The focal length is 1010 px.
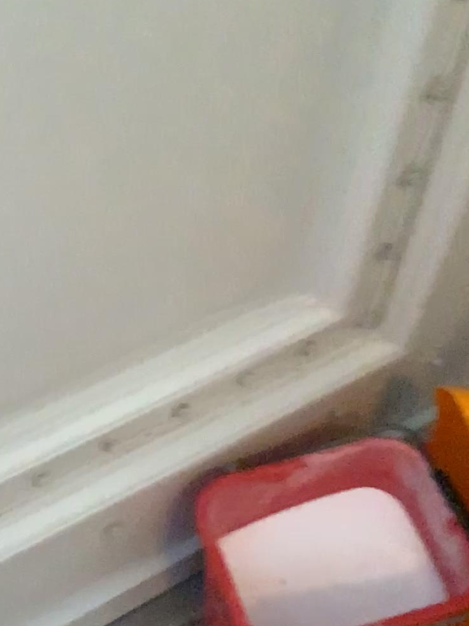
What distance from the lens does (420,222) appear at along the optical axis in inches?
44.4

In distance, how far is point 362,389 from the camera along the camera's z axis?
136 centimetres

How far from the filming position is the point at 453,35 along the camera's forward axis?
961 millimetres

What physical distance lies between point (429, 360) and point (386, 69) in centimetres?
58

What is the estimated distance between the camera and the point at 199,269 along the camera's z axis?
38.4 inches

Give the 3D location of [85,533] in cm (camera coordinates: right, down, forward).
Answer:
(-17, 26, 115)

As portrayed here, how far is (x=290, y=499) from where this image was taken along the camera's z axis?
4.08ft

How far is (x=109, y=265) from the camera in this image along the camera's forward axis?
35.0 inches

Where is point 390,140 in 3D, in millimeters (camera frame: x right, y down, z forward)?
(148, -163, 994)

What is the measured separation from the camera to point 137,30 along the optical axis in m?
0.73

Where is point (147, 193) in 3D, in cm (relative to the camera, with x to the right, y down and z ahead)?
(-7, -10, 85)

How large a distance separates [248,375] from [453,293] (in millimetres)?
321

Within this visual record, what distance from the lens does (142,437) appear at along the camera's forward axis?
3.62 ft

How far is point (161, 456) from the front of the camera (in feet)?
3.68
